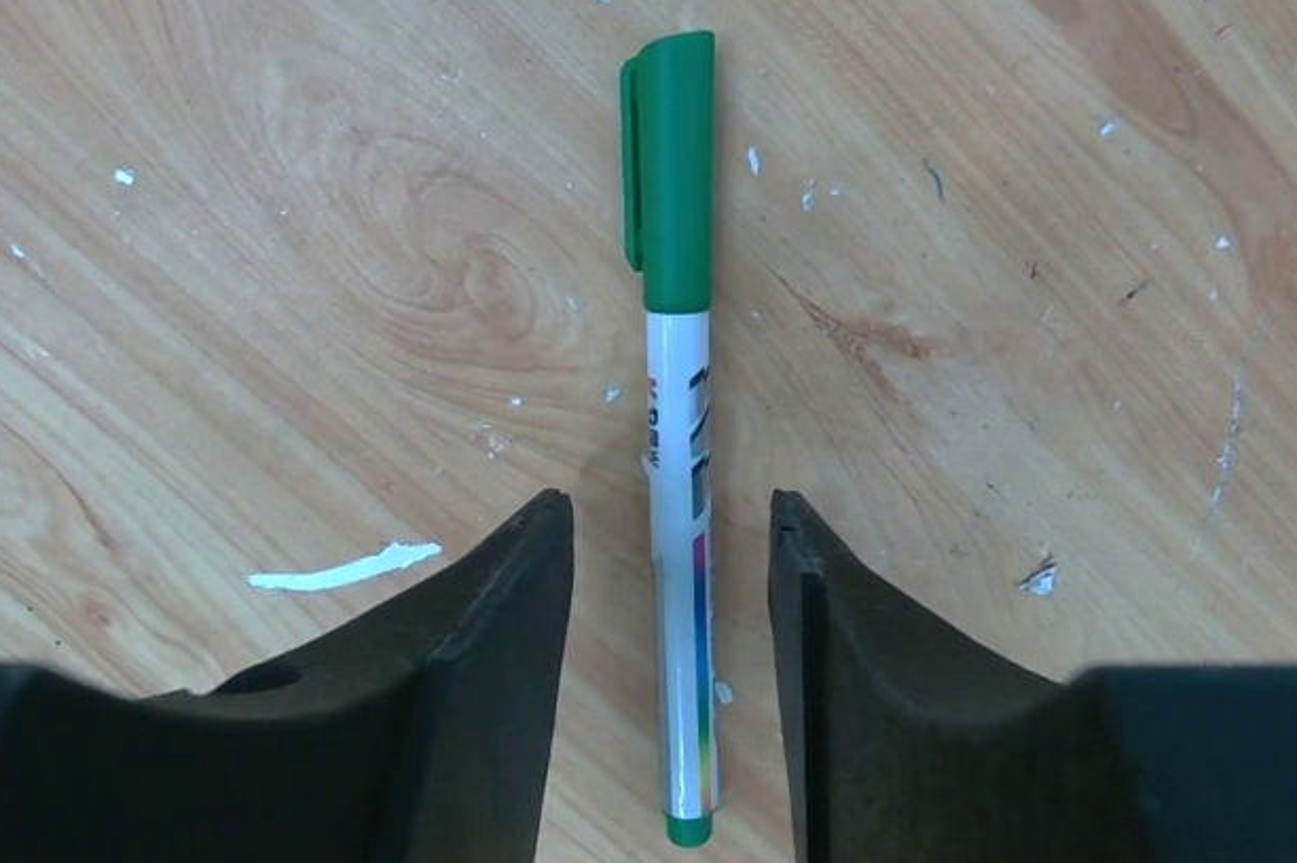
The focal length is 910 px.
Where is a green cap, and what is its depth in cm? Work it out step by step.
Pixel: (667, 75)
Edges: (667, 37), (667, 311)
Size in the image = 311 − 37 = 274 px
Real size ≈ 4.1 cm
Depth = focal length × real size / size in the image = 910 × 4.1 / 274 = 13.6 cm
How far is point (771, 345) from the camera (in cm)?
15.5
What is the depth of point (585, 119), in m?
0.144
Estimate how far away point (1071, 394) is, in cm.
16.0
